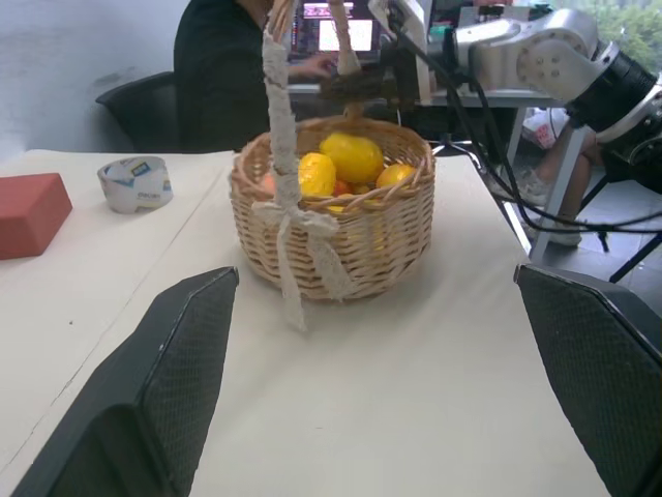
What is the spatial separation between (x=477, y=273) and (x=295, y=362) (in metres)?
0.21

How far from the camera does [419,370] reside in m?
0.30

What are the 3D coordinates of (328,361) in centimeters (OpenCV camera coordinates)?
(-0.2, 8.3, 30.3)

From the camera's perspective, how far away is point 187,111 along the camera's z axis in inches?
33.04

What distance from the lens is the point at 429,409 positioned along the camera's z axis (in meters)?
0.27

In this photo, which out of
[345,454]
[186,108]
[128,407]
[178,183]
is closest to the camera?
[128,407]

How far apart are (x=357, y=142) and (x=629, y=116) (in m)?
0.23

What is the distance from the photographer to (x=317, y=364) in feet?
0.99

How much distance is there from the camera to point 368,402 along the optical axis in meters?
0.28

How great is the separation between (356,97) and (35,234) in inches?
14.79

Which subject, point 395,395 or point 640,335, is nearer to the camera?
point 640,335

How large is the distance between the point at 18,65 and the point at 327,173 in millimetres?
740

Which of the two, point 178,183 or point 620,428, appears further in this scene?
point 178,183

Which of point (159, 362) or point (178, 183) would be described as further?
point (178, 183)

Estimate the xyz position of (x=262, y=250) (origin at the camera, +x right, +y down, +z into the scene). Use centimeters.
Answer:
(-5.7, 0.0, 34.4)

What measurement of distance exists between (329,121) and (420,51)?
0.443ft

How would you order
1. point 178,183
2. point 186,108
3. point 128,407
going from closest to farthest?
point 128,407, point 178,183, point 186,108

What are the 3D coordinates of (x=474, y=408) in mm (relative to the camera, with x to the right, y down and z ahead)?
(97, 107, 272)

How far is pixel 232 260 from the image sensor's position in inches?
16.78

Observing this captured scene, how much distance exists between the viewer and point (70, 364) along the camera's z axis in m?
0.31

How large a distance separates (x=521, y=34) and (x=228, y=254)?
1.116 feet

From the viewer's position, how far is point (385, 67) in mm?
360

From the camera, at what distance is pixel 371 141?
422mm
